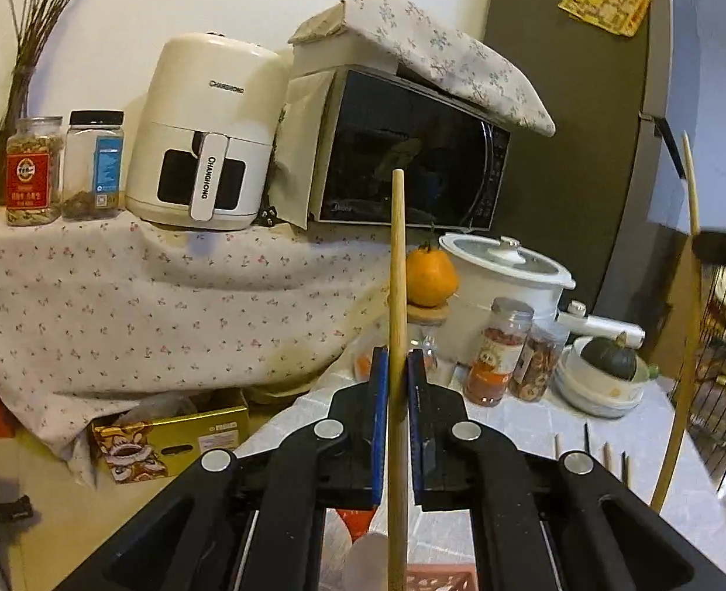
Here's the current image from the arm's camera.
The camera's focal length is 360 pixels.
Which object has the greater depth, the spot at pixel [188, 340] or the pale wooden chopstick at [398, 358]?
The more distant is the spot at pixel [188, 340].
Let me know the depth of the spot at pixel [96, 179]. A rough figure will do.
Somewhere near 39cm.
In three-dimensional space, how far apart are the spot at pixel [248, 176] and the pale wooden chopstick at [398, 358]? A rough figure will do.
About 49cm.
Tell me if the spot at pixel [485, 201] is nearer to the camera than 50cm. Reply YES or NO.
NO
